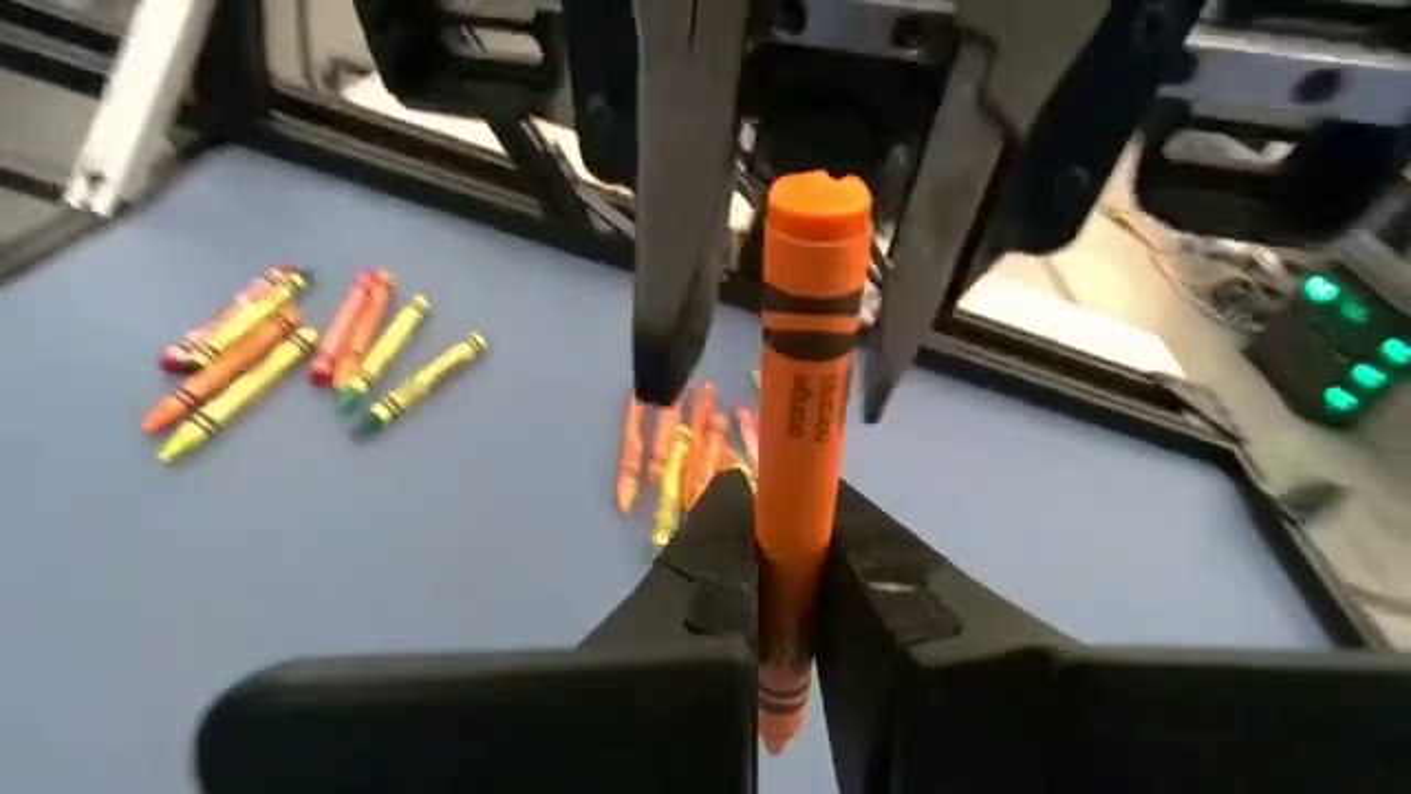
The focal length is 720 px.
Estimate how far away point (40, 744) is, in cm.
20.2
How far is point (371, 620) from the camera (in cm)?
25.6
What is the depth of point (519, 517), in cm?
30.9
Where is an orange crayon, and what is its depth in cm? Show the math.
Location: (256, 342)
Endpoints: (144, 428), (298, 313)
Size in pixels = √((298 − 144)² + (428 − 313)²) = 192 px
Real size ≈ 8.4 cm
Depth = focal length × real size / size in pixels = 720 × 8.4 / 192 = 31.5 cm
